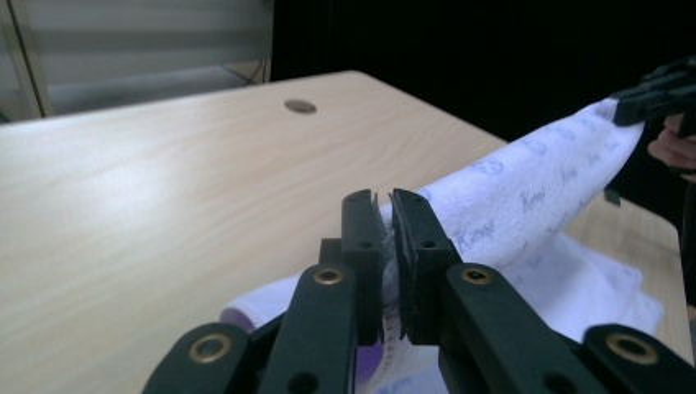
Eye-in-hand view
Which one's nearer, the surface at x=508, y=155 or the surface at x=448, y=207?
=> surface at x=448, y=207
Estimate the camera's range to the surface at x=407, y=163. (in millimeters) Just the number.
=> 475
Give me the range from the camera to the surface at x=56, y=281. (in millimeters) Just the number.
=> 231
Could you estimate how far the surface at x=61, y=261 is from the camera? (in millimeters) Just the number.
=> 243
Which of the surface at x=522, y=206 and the surface at x=33, y=142 is at the front, depth-wise?
=> surface at x=522, y=206
Give an estimate of the distance between the surface at x=508, y=155 and the surface at x=407, y=163. (in millimeters) Just the number.
=> 267
